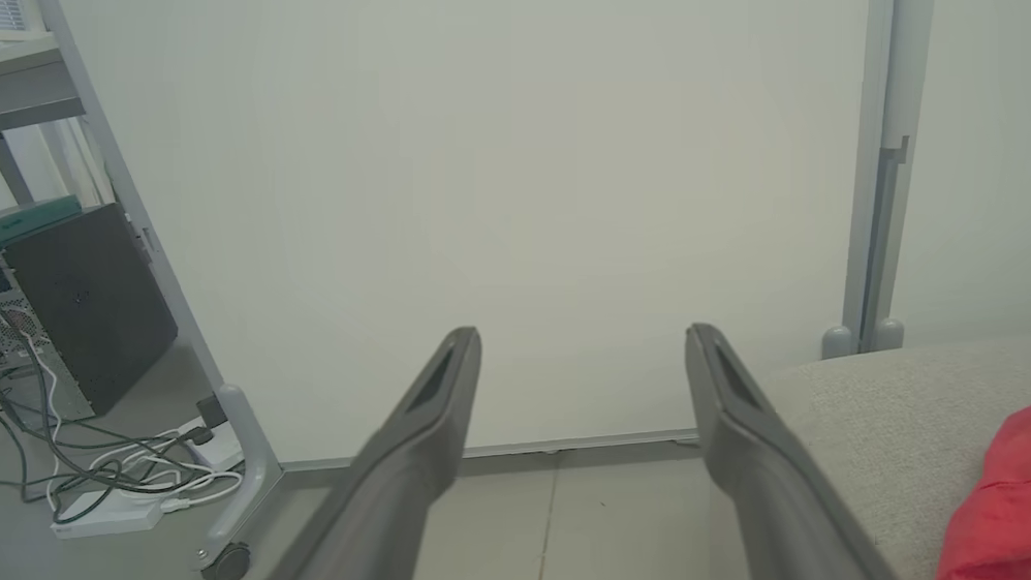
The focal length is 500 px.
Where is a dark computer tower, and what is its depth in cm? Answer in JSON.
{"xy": [65, 274], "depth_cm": 123.3}
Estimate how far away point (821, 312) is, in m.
0.738
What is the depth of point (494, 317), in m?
0.745
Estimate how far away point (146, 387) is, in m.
1.390
